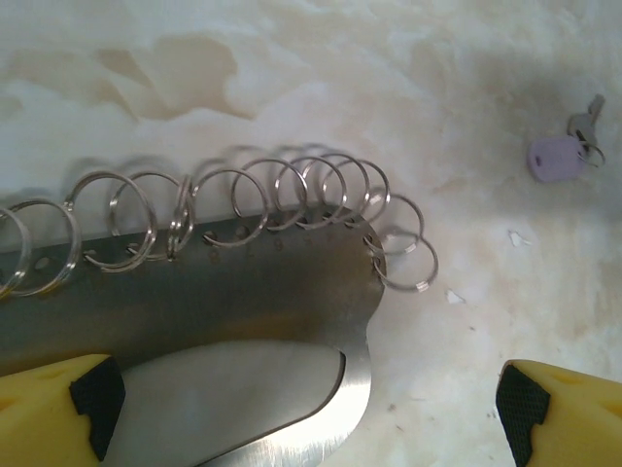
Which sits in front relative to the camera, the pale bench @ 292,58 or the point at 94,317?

the point at 94,317

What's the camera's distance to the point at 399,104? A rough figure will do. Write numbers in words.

fifteen centimetres

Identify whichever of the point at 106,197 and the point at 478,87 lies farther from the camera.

the point at 478,87

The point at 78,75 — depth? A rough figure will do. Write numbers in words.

ten centimetres

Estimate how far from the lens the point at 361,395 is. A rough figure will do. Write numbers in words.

thirteen centimetres

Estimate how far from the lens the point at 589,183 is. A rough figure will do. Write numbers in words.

twenty-two centimetres

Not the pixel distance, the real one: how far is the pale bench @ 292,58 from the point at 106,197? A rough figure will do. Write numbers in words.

eight centimetres

